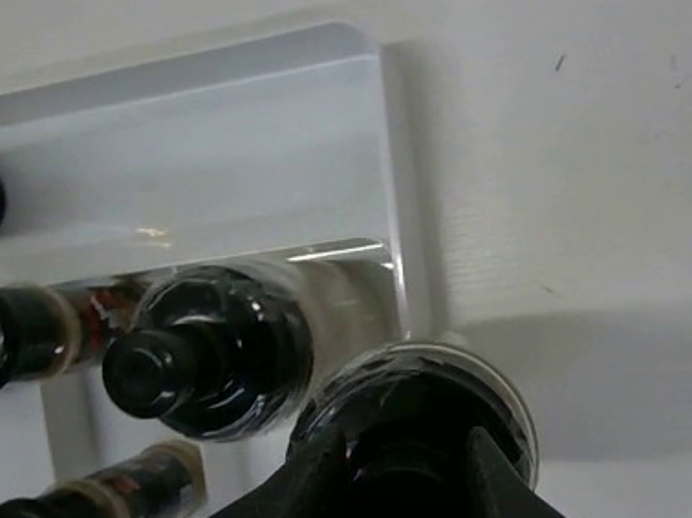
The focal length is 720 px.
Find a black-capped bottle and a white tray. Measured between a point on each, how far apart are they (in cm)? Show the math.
Black-capped bottle: pixel (227, 345), depth ≈ 22.1 cm
White tray: pixel (264, 143), depth ≈ 33.6 cm
Offset in the image plane ≈ 9.6 cm
Depth offset = 33.6 − 22.1 = 11.5 cm
Total distance = √(offset in the image plane² + depth offset²) = √(9.6² + 11.5²) = 15.0 cm
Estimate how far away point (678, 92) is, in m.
0.30
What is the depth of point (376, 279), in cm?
33.1
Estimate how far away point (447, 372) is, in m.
0.17
